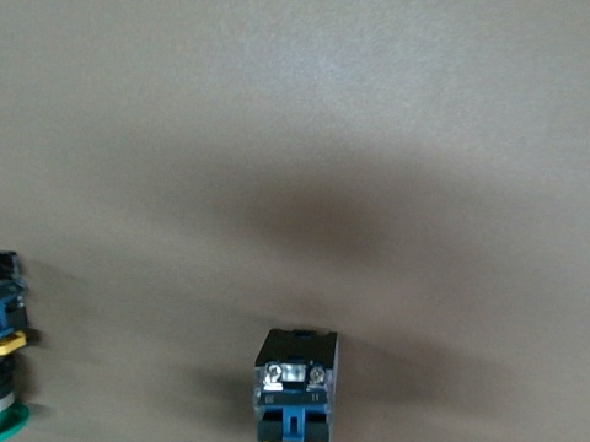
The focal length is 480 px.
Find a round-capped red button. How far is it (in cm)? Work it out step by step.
Location: (296, 441)
Opposite edges: (257, 430), (332, 429)
Apparent size = √((332 - 257)² + (430 - 429)²) = 75 px
Real size ≈ 2.9 cm
Depth = focal length × real size / apparent size = 480 × 2.9 / 75 = 18.6 cm
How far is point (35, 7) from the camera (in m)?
0.167
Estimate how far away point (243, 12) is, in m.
0.169
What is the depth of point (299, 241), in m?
0.194
